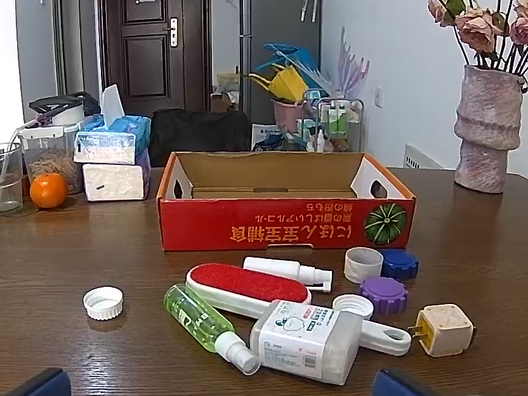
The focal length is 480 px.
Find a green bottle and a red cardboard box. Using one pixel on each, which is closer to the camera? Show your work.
Green bottle: at (184, 306), depth ≈ 44.3 cm
Red cardboard box: at (290, 200), depth ≈ 57.0 cm
Comparison: 44.3 < 57.0
Closer: green bottle
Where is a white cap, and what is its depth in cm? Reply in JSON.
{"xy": [230, 346], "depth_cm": 39.4}
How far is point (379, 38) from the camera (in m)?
1.984
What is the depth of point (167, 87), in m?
4.808
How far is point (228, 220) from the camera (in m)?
0.581
